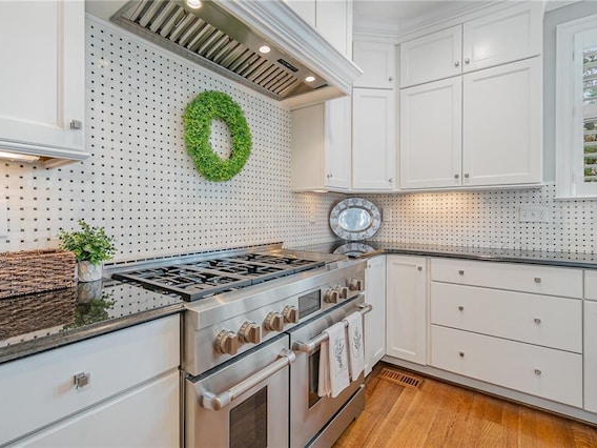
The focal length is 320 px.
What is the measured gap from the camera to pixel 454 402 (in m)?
2.15

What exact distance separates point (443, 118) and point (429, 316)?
151 cm

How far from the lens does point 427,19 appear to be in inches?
99.1

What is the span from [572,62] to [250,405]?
117 inches

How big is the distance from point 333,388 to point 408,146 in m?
1.99

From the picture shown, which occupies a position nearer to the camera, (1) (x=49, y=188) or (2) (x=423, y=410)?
(1) (x=49, y=188)

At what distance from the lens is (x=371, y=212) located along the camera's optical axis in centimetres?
306

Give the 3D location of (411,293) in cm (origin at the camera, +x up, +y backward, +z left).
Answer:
(-53, -245, -85)

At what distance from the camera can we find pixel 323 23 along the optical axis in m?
1.78

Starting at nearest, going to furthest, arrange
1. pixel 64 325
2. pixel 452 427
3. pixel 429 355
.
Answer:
pixel 64 325, pixel 452 427, pixel 429 355

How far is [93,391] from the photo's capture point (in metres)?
0.76

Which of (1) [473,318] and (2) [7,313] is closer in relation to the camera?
(2) [7,313]

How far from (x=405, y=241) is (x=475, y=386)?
4.05ft

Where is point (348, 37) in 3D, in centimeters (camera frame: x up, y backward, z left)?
(118, -203, -31)

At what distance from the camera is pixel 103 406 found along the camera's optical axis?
30.8 inches

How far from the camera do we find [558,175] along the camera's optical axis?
2.33 meters

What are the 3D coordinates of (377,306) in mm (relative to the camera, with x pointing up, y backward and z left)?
(-624, -2438, -599)

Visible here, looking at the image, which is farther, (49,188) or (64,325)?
(49,188)

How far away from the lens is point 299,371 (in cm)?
137

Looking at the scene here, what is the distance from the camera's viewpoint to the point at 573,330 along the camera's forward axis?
1.91 meters

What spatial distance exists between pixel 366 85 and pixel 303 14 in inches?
44.4

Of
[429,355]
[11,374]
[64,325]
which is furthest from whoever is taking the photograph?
[429,355]

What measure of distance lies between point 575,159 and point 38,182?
3.14 m
